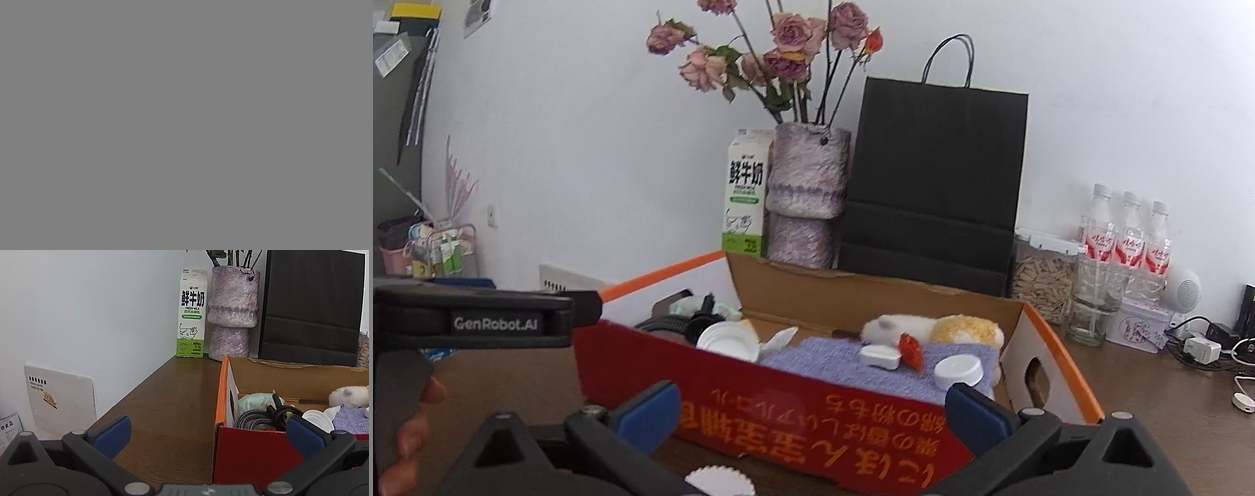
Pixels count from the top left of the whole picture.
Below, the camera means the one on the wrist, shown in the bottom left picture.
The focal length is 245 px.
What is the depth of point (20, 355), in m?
0.893
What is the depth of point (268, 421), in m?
0.242
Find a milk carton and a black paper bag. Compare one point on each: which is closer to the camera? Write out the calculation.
Milk carton: pixel (191, 315), depth ≈ 62.5 cm
Black paper bag: pixel (311, 308), depth ≈ 56.0 cm
Comparison: 56.0 < 62.5
Answer: black paper bag
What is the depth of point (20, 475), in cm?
5.1
